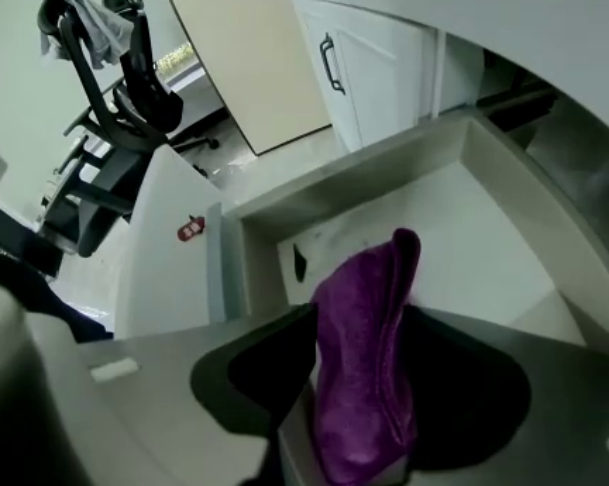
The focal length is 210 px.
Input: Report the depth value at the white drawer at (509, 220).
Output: 12 cm
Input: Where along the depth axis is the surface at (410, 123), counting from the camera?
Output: 17 cm
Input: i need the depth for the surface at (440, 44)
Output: 9 cm
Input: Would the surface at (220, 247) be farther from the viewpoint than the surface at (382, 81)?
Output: Nope
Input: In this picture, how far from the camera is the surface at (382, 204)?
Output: 18 cm
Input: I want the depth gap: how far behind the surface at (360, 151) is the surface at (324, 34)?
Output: 15 cm
